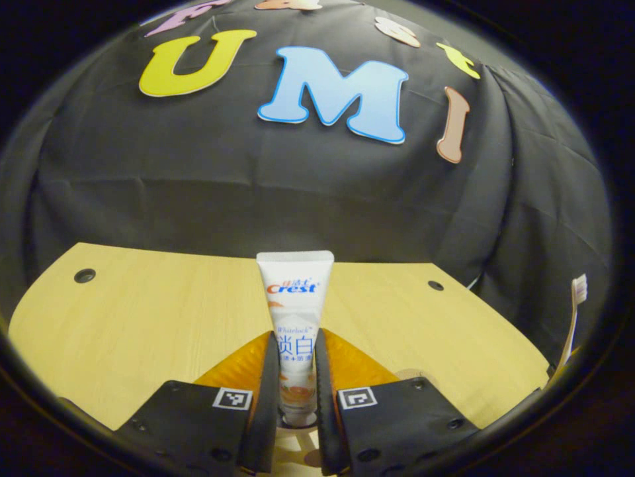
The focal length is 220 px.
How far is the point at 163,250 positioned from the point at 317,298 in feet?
1.81

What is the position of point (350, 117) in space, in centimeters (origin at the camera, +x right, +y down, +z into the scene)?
(9.6, -36.5, 47.7)

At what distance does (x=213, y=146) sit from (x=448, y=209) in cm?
76.2

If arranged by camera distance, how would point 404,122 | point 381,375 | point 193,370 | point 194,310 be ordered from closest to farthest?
point 381,375, point 193,370, point 194,310, point 404,122

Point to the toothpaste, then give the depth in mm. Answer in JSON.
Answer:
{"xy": [295, 298], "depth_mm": 95}

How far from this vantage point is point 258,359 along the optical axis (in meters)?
0.10

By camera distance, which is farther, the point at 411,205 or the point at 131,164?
the point at 411,205

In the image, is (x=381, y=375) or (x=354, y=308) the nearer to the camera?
(x=381, y=375)

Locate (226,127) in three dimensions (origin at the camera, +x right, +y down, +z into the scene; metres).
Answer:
(-0.212, -0.310, 0.415)

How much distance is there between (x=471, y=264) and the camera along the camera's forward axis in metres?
0.78

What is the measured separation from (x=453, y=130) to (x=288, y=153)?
608 mm

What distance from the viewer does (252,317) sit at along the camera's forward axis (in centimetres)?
30.3

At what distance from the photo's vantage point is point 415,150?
1.803 feet

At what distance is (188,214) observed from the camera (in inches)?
17.96

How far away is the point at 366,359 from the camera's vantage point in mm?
98

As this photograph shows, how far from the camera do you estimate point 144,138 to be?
1.162 ft

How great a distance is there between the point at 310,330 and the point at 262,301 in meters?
0.27

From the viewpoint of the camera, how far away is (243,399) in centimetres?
5.6
